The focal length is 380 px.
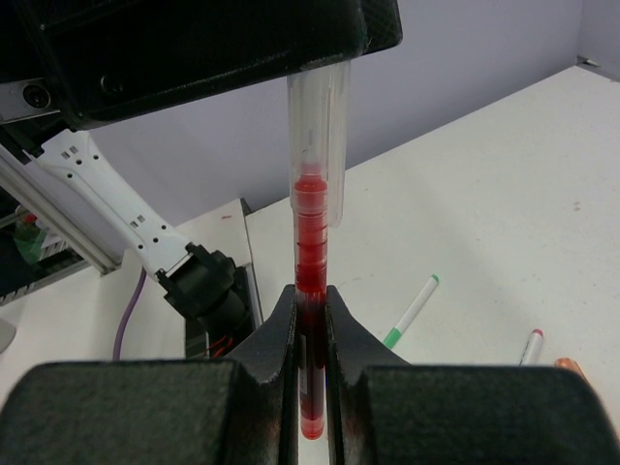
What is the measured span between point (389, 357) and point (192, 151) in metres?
0.678

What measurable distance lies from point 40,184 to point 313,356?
0.714 m

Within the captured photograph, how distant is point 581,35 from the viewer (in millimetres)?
729

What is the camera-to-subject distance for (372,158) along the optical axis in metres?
0.737

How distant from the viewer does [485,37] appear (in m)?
0.688

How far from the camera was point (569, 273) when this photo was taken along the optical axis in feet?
1.464

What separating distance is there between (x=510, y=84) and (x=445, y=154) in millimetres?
248

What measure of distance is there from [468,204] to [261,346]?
0.547m

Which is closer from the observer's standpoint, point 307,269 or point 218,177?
point 307,269

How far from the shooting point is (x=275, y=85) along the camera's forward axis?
2.137 feet

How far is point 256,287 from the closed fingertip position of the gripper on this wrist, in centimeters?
47.0

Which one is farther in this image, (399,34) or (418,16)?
(418,16)

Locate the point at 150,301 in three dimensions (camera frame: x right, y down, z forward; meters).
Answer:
(-0.290, 0.110, 0.659)

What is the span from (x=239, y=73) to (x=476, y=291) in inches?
18.00

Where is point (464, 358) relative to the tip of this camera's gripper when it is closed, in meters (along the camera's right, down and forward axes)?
(0.165, 0.116, 0.272)

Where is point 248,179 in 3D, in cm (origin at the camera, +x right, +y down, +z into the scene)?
(-13.6, -11.5, 75.1)

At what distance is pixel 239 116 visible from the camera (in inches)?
26.33

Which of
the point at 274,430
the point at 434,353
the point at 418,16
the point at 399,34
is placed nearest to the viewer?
the point at 274,430

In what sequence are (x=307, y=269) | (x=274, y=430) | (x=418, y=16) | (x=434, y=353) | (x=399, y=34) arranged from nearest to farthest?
(x=274, y=430) → (x=399, y=34) → (x=307, y=269) → (x=434, y=353) → (x=418, y=16)

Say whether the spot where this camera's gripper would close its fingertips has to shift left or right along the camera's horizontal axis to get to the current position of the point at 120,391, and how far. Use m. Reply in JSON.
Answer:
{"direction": "left", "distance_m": 0.016}

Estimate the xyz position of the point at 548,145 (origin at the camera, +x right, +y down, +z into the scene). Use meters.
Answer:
(0.368, -0.147, 0.600)

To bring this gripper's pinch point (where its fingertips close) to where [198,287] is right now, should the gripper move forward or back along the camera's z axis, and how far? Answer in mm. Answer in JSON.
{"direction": "forward", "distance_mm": 312}

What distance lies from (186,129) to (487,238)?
518 mm

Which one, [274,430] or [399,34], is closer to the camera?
[274,430]

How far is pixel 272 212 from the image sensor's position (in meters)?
0.725

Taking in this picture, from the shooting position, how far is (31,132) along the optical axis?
39.8 cm

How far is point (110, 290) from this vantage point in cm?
72.0
